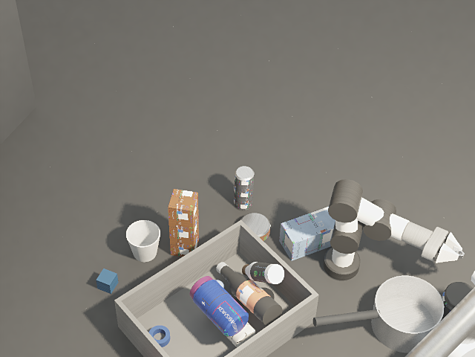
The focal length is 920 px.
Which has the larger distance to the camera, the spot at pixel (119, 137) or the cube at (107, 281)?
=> spot at pixel (119, 137)
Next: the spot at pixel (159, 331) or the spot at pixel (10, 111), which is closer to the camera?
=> spot at pixel (159, 331)
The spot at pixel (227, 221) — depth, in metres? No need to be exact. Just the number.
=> 2.6
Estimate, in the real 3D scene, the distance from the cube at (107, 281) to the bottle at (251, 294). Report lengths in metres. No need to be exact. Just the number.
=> 0.4
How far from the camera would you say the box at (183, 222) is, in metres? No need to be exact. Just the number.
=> 2.4
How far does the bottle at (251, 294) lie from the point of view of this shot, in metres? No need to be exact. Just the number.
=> 2.3
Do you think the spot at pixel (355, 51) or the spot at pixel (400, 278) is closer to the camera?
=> spot at pixel (400, 278)
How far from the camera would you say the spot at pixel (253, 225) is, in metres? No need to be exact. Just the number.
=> 2.5
